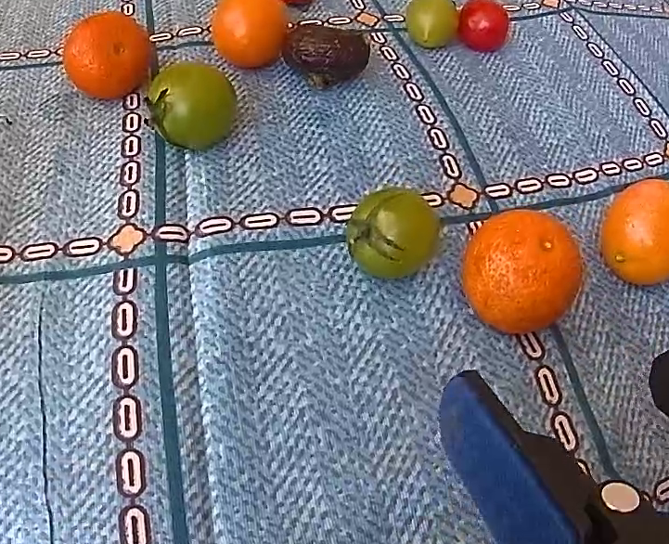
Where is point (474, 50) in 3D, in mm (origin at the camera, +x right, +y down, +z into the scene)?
(77, -111, 278)

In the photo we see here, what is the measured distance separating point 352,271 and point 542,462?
0.113 metres

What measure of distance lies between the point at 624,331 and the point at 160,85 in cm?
19.0

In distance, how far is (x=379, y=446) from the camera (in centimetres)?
15.4

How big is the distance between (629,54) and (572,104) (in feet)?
0.269

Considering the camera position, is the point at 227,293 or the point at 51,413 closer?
the point at 51,413

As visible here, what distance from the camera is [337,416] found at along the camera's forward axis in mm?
158

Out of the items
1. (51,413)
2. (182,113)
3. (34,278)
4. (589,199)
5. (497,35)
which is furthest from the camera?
(497,35)

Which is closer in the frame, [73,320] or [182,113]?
[73,320]

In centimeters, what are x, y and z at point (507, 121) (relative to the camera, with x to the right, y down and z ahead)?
(8.0, -6.5, 24.5)

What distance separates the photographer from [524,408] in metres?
0.164

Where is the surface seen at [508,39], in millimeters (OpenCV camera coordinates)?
(100, -122, 285)

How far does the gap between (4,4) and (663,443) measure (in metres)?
0.378

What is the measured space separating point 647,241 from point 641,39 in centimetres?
19.7

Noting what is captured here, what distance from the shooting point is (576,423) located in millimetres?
164

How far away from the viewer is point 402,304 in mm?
182

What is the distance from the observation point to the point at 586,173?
0.229 meters

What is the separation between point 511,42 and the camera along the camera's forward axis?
11.16 inches

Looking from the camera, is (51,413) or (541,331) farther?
(541,331)

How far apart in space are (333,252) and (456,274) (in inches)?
1.66

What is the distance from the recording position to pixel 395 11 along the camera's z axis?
0.292 m

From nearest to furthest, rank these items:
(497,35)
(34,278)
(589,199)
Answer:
(34,278) < (589,199) < (497,35)

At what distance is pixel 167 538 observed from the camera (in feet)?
0.427
